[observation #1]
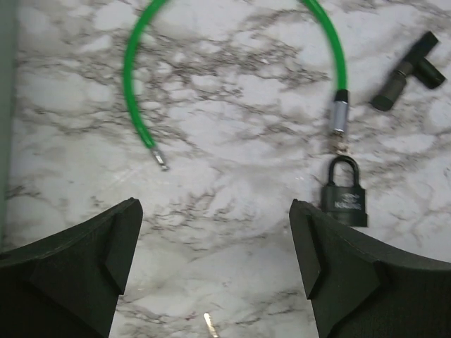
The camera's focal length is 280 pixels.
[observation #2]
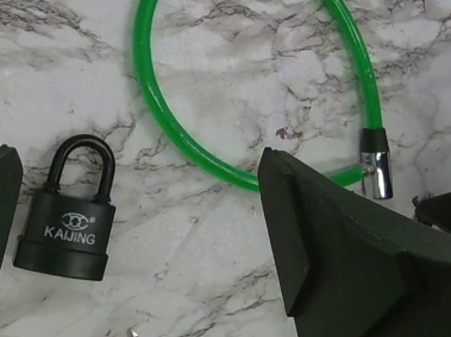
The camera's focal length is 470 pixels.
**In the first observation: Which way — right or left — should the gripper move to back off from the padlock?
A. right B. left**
B.

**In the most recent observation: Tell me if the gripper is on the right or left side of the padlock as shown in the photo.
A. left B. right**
B.

